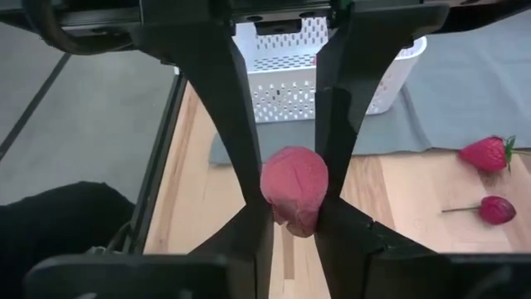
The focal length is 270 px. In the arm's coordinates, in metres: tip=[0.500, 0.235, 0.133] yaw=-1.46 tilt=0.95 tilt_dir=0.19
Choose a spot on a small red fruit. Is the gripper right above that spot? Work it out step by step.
Small red fruit: at (497, 210)
Where the gripper would land: (292, 196)
Offset right in the picture: about 0.166 m
Offset up in the picture: about 0.036 m (as if seen from straight overhead; perspective puts the point's pixel below the landing spot)
Picture right, in the arm's axes = (cos(yaw), sin(yaw)) = (cos(-1.46), sin(-1.46)) = (0.111, -0.994)
Picture up, in the arm's axes = (-sin(yaw), cos(yaw)) = (0.994, 0.111)
Move = offset right * picture right + offset up * picture up = 0.166 * (0.111, -0.994) + 0.036 * (0.994, 0.111) = (0.054, -0.161) m
New position = tip + move = (0.500, 0.235) + (0.054, -0.161) = (0.554, 0.074) m
Length of the move = sqrt(0.054^2 + (-0.161)^2) = 0.170 m
Lined up (within 0.02 m)? 0.170 >= 0.02, so no
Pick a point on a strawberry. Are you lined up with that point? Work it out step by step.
Strawberry: at (489, 154)
Where the gripper would land: (292, 196)
Offset right in the picture: about 0.178 m
Offset up in the picture: about 0.086 m
Picture right, in the arm's axes = (cos(yaw), sin(yaw)) = (cos(-1.46), sin(-1.46)) = (0.111, -0.994)
Picture up, in the arm's axes = (-sin(yaw), cos(yaw)) = (0.994, 0.111)
Move = offset right * picture right + offset up * picture up = 0.178 * (0.111, -0.994) + 0.086 * (0.994, 0.111) = (0.105, -0.167) m
New position = tip + move = (0.500, 0.235) + (0.105, -0.167) = (0.605, 0.068) m
Length of the move = sqrt(0.105^2 + (-0.167)^2) = 0.197 m
Lined up (within 0.02 m)? 0.197 >= 0.02, so no
